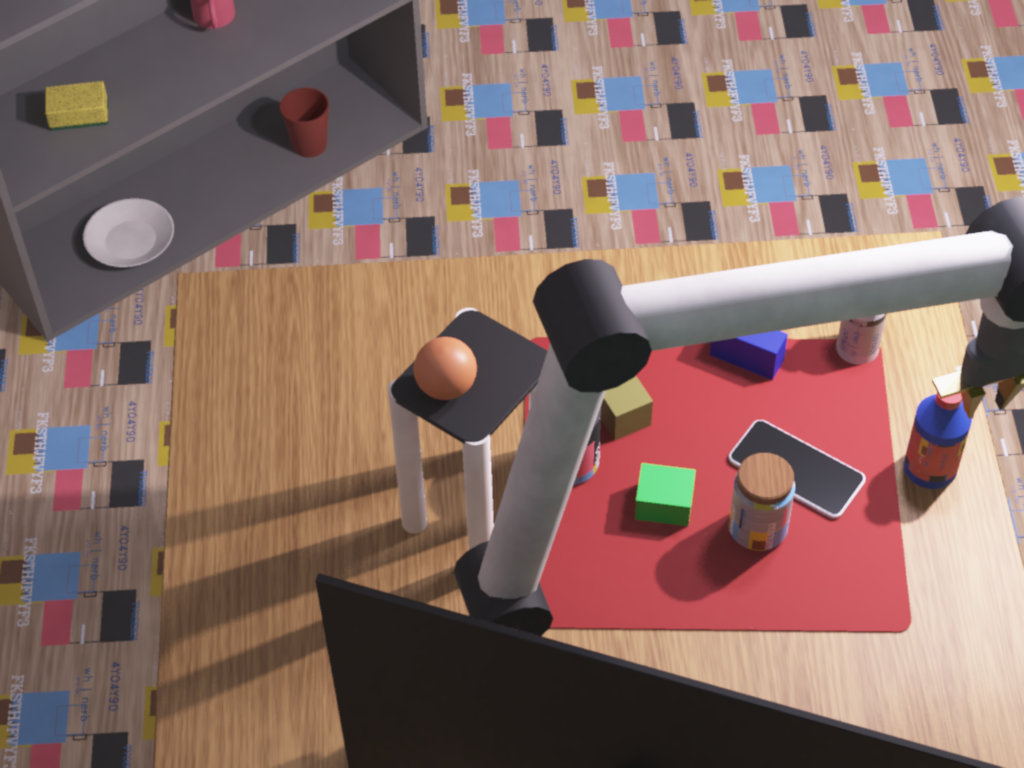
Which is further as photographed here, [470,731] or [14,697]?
[14,697]

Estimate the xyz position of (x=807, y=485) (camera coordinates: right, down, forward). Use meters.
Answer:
(0.351, 0.120, 2.413)

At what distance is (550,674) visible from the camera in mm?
1794

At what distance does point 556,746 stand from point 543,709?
2.66 inches

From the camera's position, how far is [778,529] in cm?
233.5

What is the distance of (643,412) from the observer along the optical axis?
2.447 metres

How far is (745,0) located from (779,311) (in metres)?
2.190

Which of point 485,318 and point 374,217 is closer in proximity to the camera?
point 485,318

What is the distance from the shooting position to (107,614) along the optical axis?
3110mm

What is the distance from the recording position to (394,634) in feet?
6.006

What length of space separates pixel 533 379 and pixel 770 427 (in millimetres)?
403

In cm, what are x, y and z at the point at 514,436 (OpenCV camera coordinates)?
(0.3, 6.4, 247.5)

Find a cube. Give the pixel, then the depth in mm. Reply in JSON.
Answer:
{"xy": [626, 409], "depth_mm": 2431}

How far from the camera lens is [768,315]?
5.986 ft

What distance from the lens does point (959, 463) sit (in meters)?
2.402

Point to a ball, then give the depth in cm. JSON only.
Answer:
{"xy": [445, 368], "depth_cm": 212.5}

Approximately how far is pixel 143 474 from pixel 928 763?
72.11 inches

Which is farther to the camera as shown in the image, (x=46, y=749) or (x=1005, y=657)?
(x=46, y=749)

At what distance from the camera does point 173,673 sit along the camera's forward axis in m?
2.287
